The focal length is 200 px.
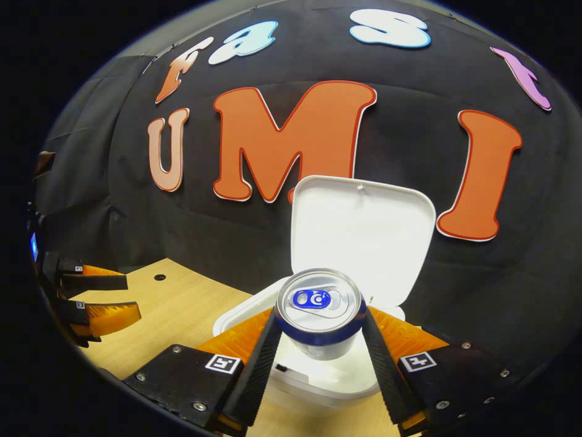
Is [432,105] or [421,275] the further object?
[421,275]

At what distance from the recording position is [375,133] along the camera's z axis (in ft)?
0.946

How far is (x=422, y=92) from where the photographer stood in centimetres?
22.0

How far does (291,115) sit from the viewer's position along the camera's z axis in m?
0.328

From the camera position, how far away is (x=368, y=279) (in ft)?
0.785

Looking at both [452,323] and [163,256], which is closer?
[452,323]

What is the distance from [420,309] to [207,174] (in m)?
0.671

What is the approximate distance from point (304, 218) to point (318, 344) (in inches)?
7.85

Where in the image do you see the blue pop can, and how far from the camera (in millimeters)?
(320, 309), 110 millimeters

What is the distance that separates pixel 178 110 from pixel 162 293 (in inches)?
26.82

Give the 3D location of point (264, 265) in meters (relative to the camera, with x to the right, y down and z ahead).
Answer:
(-0.073, 0.144, 0.525)

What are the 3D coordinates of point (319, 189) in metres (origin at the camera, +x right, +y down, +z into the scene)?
(0.036, -0.042, 0.249)

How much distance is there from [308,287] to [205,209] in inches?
19.19

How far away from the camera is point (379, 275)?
0.229 meters

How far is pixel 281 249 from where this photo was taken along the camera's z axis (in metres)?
0.472

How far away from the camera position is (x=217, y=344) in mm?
83

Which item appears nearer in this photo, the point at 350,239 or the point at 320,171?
the point at 350,239

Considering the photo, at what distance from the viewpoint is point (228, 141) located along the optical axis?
1.324 feet
